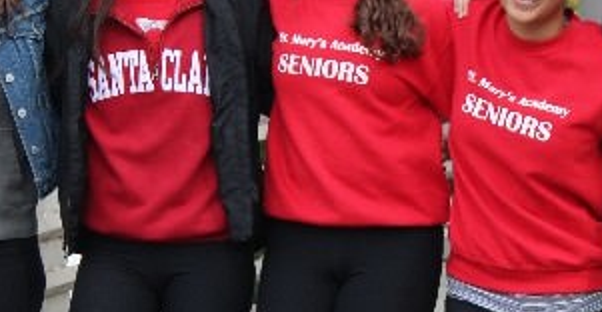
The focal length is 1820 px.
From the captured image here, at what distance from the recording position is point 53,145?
401 cm

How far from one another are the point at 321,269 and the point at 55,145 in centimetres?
65

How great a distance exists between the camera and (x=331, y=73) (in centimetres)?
401

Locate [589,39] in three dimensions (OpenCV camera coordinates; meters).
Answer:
(0.62, -0.25, 3.92)

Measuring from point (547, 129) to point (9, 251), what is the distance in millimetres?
1186

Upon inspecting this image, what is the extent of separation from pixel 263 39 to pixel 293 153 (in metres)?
0.27

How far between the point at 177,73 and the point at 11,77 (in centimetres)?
36

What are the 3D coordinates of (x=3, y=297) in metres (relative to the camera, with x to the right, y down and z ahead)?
(-0.64, 0.30, 3.95)

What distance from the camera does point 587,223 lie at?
3895 millimetres

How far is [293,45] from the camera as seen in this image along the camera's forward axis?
160 inches

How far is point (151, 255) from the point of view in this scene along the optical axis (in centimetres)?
400

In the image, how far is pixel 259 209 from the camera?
13.3ft

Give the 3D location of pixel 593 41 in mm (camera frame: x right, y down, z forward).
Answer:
(629, -248, 3917)

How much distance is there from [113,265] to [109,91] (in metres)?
0.38

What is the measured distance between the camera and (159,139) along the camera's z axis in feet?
13.0

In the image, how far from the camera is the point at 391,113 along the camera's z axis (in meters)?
4.02

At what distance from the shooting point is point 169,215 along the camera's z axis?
3.96 m

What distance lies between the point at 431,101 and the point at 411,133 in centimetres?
9
